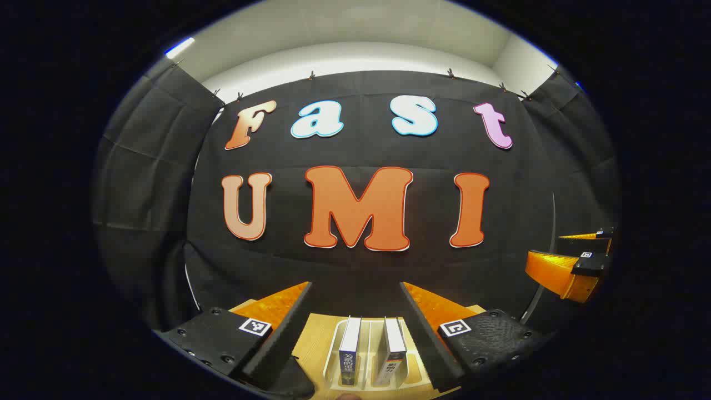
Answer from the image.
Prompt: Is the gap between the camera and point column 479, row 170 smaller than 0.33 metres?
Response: Nope

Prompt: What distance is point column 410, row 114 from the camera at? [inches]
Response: Roughly 24.7 inches

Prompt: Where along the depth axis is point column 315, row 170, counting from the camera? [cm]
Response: Roughly 67.0 centimetres

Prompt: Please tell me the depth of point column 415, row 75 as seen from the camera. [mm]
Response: Roughly 628 millimetres

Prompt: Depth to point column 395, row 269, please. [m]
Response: Roughly 0.633 metres

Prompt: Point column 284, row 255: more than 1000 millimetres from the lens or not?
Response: Nope

